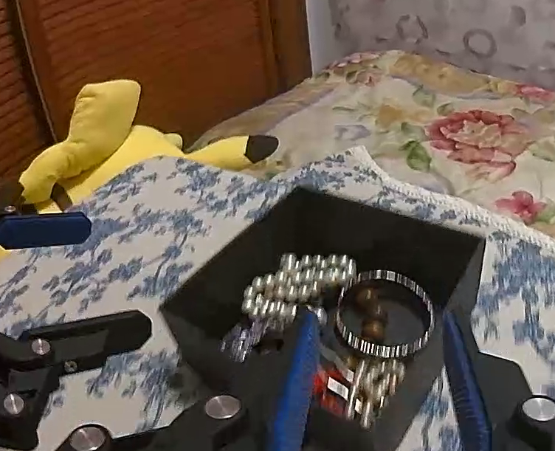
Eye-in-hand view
From this vantage point, how far off is the spot at 91,64? Tell me briefly.
About 877 millimetres from the camera.
how far apart the spot at 292,52 and the spot at 352,204
Tell me briefly.
1342 millimetres
Which is closer to where the photo was taken from, the spot at 352,204 or the spot at 292,52? Tell me briefly.
The spot at 352,204, it seems.
Say the depth of the spot at 235,398. Tell me briefly.
It's 82 millimetres away.
how far the spot at 184,143 from the spot at 456,122
Tell me briefly.
Roughly 700 millimetres in a straight line.
For the log: distance between the spot at 427,87 and the spot at 91,64? Tell me briefly.
Best guess: 896 millimetres.
From the camera's point of view, is the spot at 184,143 more than 500 millimetres away? (yes/no)
Yes.
The spot at 456,122 — depth? Tell me briefly.
That's 1055 millimetres.
